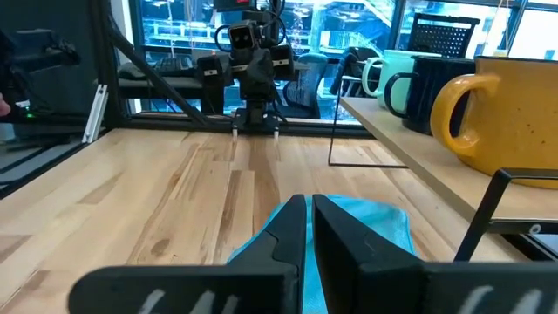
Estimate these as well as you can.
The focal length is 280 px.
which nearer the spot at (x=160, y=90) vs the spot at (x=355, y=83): spot at (x=160, y=90)
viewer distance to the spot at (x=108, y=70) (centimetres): 67.9
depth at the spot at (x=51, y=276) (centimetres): 29.3
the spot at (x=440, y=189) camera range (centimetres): 23.2
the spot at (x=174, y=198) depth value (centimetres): 44.7
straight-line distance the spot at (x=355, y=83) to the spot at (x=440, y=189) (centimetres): 333.1
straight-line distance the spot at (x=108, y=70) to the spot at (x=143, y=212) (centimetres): 45.8
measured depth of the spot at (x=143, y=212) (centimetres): 40.6
